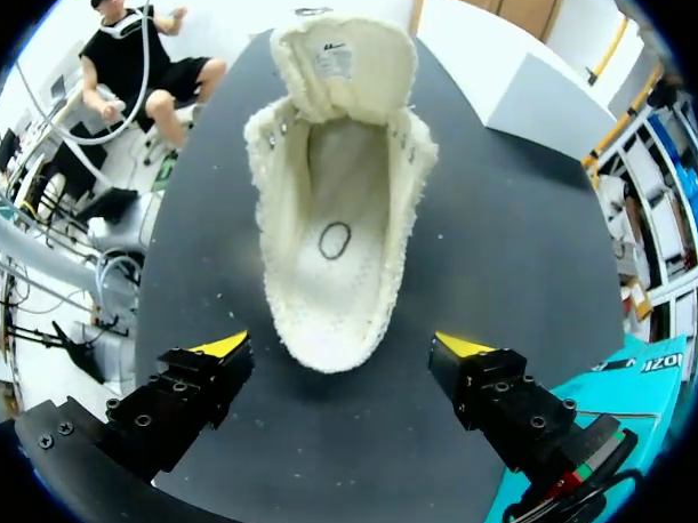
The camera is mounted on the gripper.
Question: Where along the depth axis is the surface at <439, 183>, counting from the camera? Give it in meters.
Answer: 0.218

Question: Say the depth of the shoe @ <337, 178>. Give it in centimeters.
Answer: 19.9

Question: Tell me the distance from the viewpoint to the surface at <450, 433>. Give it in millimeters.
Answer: 149

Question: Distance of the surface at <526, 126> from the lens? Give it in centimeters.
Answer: 24.3

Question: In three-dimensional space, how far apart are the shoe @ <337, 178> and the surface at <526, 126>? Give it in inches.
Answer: 11.9

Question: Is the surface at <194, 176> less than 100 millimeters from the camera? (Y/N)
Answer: N.

